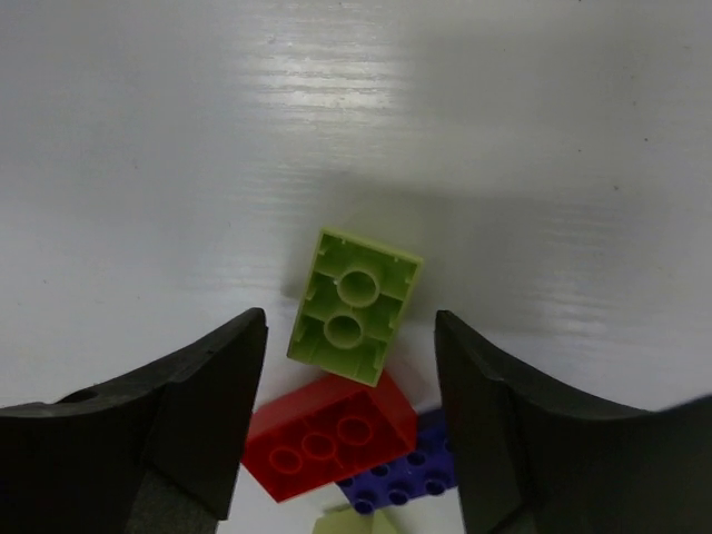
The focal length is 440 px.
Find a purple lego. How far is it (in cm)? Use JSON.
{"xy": [406, 476], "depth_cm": 16.9}
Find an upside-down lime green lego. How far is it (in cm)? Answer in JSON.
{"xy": [354, 306], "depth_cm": 13.6}
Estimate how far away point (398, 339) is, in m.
0.160
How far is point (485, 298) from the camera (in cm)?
15.0
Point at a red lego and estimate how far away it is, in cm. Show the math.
Pixel: (334, 436)
Opposite edges: (308, 383), (345, 479)
Apparent size = √((345 - 308)² + (479 - 383)²) = 103 px
Real size ≈ 3.7 cm
Distance from the camera = focal length · real size / apparent size = 440 · 3.7 / 103 = 15.8 cm
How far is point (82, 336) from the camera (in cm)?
18.2
